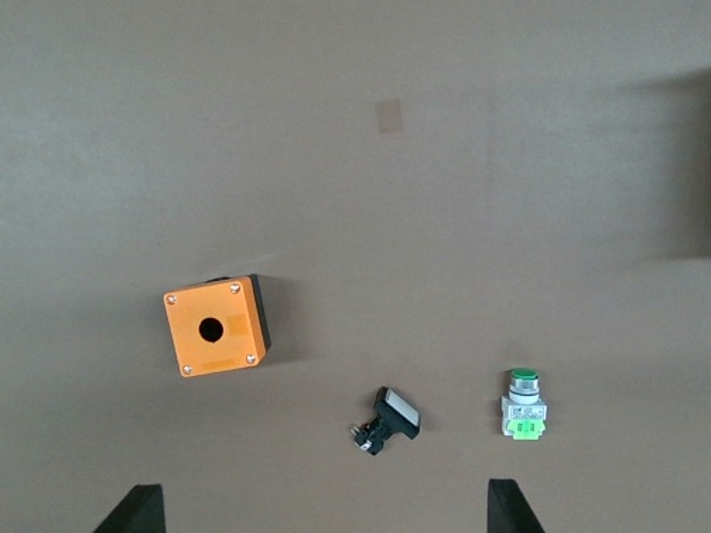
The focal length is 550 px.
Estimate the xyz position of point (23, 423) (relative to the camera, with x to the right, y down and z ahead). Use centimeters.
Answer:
(-34.5, 16.3, 56.4)

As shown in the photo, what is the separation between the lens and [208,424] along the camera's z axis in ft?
1.830

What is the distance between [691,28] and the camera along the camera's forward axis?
0.502 m

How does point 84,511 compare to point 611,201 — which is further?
point 84,511

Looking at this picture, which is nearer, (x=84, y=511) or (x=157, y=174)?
(x=157, y=174)

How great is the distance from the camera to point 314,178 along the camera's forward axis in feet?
1.731

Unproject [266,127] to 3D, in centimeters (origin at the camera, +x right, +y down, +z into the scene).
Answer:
(-8.4, -13.0, 52.4)

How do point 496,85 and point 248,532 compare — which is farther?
point 248,532

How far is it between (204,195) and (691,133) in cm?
46.7

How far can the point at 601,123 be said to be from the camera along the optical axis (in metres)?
0.514

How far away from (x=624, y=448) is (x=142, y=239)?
52.8cm

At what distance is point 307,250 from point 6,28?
0.349 metres

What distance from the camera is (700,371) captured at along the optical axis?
53.5 centimetres

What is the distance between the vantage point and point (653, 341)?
534 mm

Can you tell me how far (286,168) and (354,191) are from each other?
0.068 meters

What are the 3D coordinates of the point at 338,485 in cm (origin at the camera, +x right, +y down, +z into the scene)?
(-1.8, 22.8, 56.1)

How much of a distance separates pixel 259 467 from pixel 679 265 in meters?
0.466

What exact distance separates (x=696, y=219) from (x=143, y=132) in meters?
0.536

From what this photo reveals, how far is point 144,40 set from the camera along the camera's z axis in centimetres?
52.0

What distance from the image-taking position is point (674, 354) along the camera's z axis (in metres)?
0.534

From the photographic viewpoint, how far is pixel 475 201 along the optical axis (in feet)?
1.723
